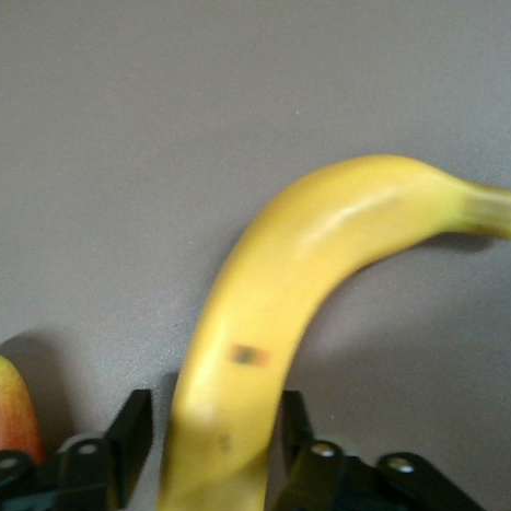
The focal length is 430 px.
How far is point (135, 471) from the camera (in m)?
0.14
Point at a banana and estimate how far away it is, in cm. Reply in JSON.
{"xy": [353, 212], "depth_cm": 13.9}
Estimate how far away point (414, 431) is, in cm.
16.1
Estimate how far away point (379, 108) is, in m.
0.17
